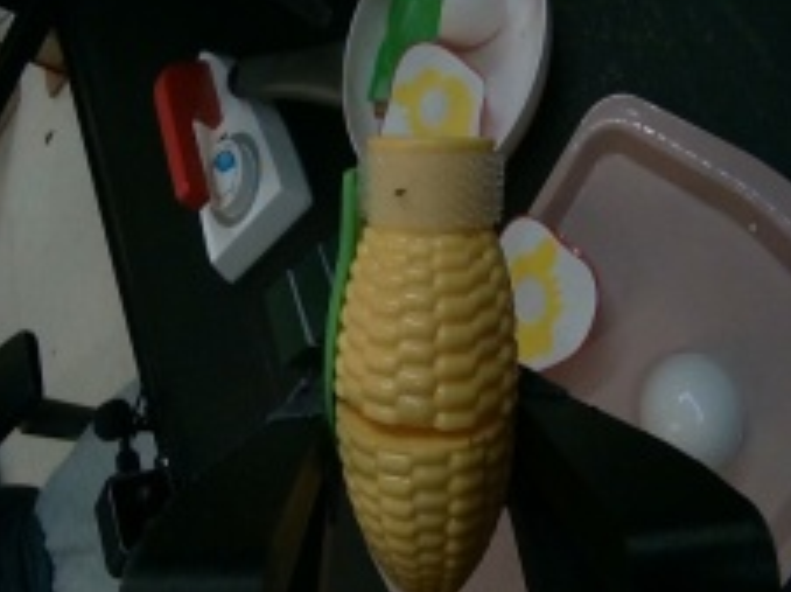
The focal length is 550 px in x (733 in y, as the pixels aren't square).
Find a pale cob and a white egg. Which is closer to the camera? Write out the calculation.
Pale cob: pixel (428, 341), depth: about 9.0 cm
White egg: pixel (687, 401), depth: about 21.1 cm
Compare the depths: 9.0 < 21.1
Answer: pale cob
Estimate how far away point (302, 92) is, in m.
0.314
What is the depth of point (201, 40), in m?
0.413
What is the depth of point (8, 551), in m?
0.642
